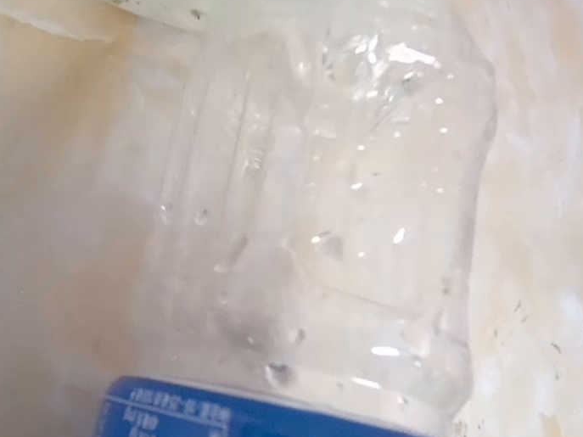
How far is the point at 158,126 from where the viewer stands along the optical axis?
131mm

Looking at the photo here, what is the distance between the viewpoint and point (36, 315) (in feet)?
0.349

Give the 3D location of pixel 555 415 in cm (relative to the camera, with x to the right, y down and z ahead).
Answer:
(9.9, 7.1, 22.3)

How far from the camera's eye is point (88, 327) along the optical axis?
4.43 inches

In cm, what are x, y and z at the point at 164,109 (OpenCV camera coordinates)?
(-3.0, -2.3, 13.3)

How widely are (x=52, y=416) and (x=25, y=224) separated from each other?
0.036 m

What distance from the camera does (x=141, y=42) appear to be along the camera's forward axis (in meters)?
0.131

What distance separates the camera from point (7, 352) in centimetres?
10.2

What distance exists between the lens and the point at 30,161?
0.363ft

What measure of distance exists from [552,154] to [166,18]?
0.593ft

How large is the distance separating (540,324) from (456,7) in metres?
0.115

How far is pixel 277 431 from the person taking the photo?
2.94 inches

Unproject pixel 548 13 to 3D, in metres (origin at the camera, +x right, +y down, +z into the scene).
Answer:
(0.108, -0.081, 0.264)

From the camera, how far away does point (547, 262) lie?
0.235m

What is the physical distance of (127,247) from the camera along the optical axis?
121 millimetres
